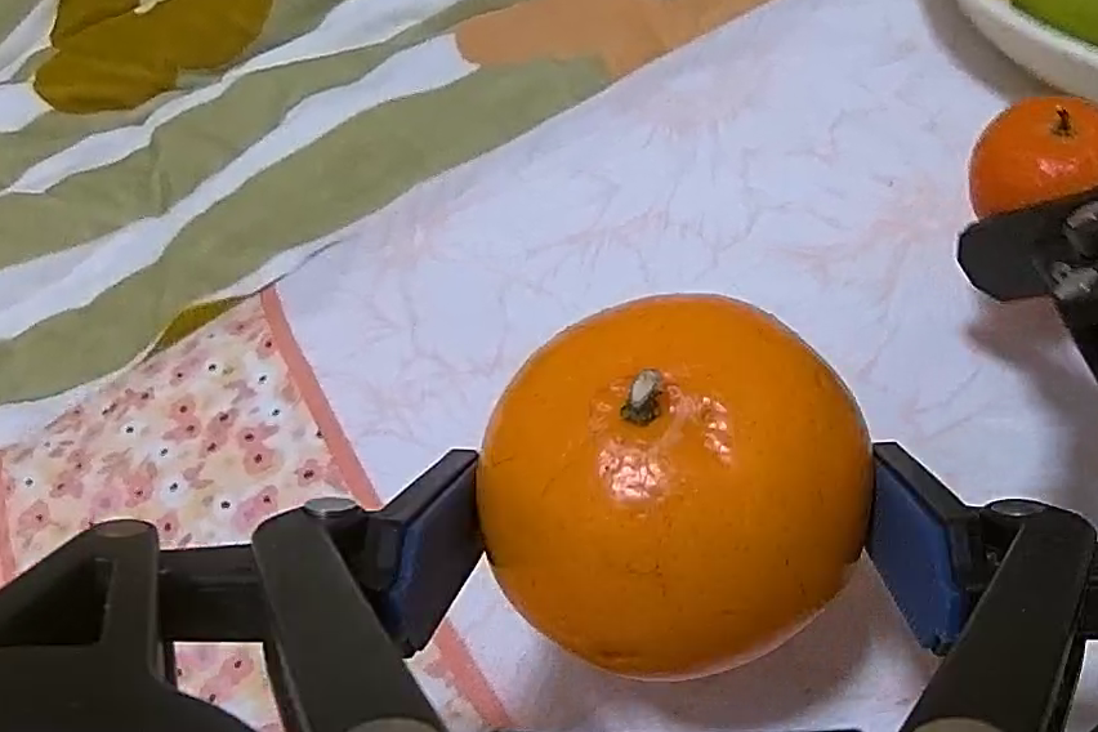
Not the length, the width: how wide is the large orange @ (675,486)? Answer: For the large orange @ (675,486), the width is 0.056 m.
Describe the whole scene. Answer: A black gripper with blue pads has its jaws on either side of a round citrus fruit above a pale patterned cloth. A smaller, redder fruit is at the right beside another dark gripper-like part, with the edge of a white dish above it. Fabric with green and white stripes covers the upper left, and a pink floral section is below it.
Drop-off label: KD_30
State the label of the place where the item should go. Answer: KD_30
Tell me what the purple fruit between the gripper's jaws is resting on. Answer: The fruit between the jaws is orange, not purple, and it's resting on a pale patterned cloth.
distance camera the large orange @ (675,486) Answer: The distance from the camera to the large orange @ (675,486) is 0.120 m.
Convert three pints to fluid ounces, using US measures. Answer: Three US pints equal 48 US fluid ounces.
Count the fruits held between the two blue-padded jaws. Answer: Just one
